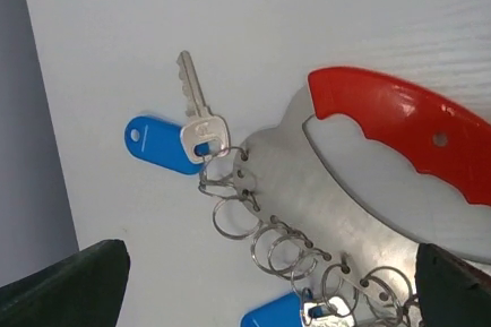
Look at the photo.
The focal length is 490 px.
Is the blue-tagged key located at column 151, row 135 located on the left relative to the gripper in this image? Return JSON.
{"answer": true}
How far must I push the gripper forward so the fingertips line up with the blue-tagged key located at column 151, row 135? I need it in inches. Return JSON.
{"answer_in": 3.8}
